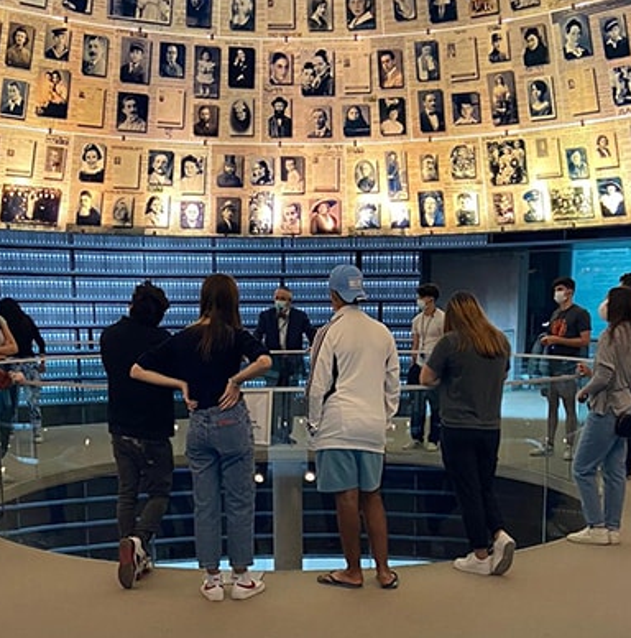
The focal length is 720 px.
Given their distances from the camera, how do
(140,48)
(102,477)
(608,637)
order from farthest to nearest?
(140,48) → (102,477) → (608,637)

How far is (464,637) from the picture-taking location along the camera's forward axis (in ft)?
10.4

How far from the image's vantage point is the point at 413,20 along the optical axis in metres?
10.6

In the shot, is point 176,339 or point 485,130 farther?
point 485,130

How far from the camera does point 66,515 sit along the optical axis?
6.35 meters

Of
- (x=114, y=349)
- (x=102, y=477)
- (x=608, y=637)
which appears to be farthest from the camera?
(x=102, y=477)

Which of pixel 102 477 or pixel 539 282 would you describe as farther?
pixel 539 282

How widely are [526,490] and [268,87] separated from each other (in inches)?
301

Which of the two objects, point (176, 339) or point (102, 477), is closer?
point (176, 339)

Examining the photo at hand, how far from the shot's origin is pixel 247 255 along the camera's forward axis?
11.1 m

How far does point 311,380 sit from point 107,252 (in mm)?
7656

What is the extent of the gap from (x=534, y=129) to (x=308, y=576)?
835 centimetres

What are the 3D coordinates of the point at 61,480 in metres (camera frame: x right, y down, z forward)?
(-2.23, 1.42, 6.29)

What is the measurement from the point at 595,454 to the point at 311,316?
23.6 ft

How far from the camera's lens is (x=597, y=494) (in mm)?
4513

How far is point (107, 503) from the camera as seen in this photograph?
21.5 ft

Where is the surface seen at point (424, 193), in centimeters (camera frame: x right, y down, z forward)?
(167, -192, 1109)

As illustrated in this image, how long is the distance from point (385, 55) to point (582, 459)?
8111 millimetres

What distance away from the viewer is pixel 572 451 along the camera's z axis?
565 cm

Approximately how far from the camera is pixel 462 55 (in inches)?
415

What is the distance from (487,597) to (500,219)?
788 centimetres

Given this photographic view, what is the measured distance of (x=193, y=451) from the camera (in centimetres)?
355

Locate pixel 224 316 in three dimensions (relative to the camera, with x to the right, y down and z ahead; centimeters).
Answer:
(-44, -1, 351)
